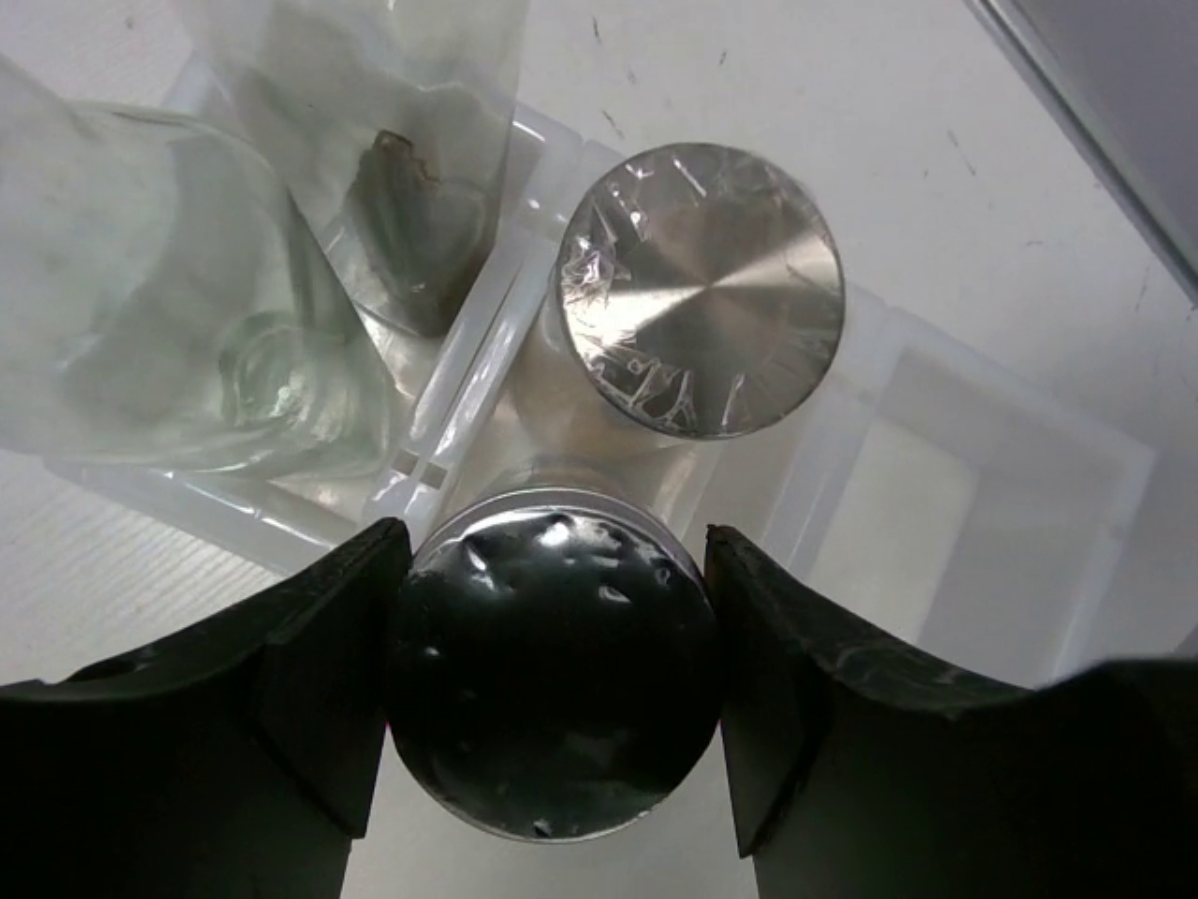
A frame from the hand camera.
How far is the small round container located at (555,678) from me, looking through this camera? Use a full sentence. The small round container located at (555,678) appears at a camera distance of 4.2 in.
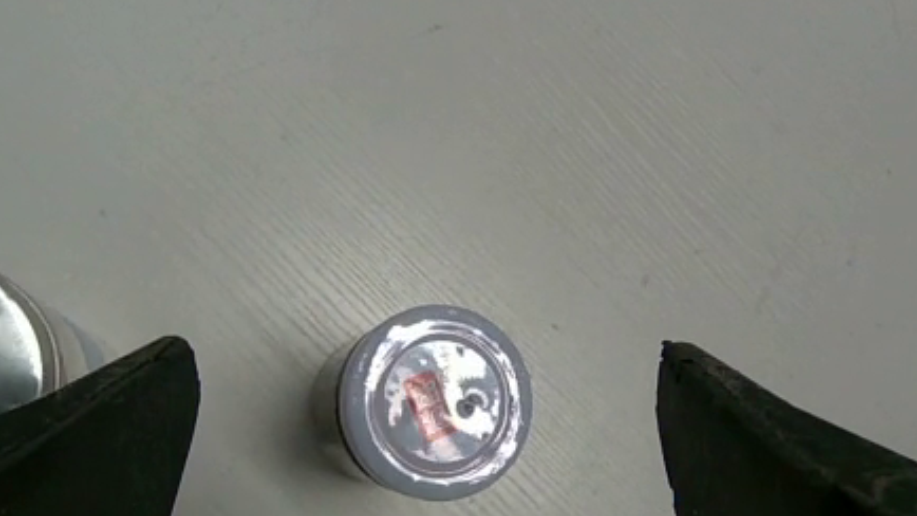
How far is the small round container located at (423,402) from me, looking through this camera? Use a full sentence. The small round container located at (423,402) appears at a camera distance of 10.1 in.
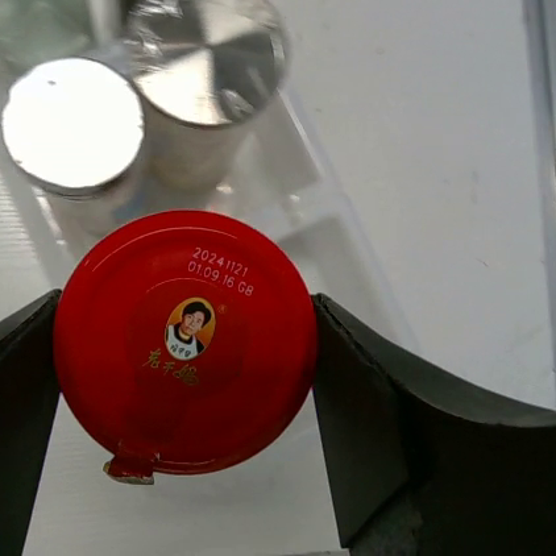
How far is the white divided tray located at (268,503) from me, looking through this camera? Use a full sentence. The white divided tray located at (268,503) appears at a camera distance of 13.9 in.
